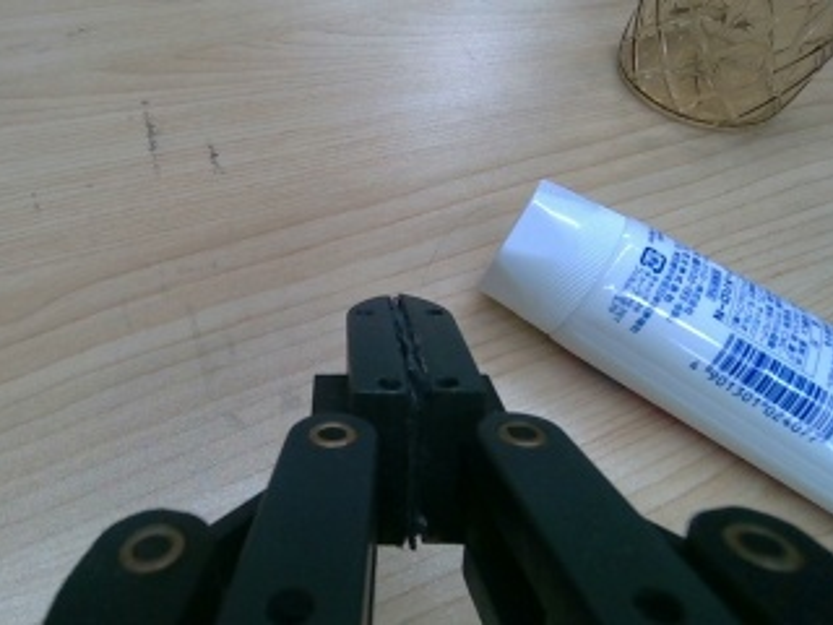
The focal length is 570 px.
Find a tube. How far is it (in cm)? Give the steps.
Location: (748, 368)
Edge pixels: (679, 418), (760, 288)
Span in pixels = √((760 − 679)² + (418 − 288)²) = 153 px
True span ≈ 3.9 cm
Depth = focal length × true span ÷ span in pixels = 570 × 3.9 ÷ 153 = 14.5 cm
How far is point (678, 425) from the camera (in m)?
0.159
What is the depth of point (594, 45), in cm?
25.3
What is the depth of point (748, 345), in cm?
13.7
